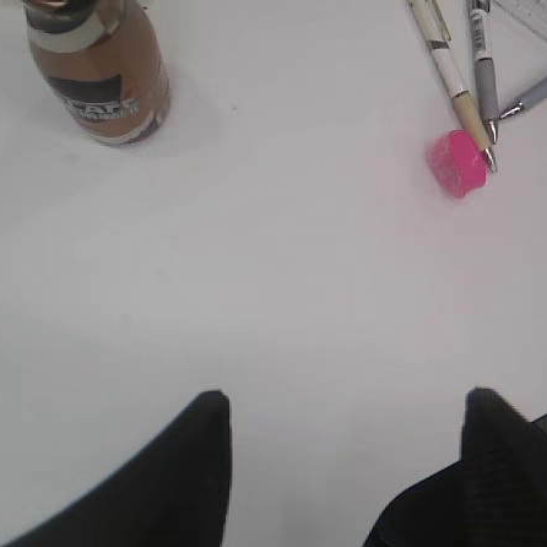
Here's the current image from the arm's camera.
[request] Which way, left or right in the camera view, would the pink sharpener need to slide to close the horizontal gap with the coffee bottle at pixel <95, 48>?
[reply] left
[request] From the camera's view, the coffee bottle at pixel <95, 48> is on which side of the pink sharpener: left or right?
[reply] left
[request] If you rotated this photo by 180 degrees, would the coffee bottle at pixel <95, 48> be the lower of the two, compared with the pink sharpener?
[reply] yes
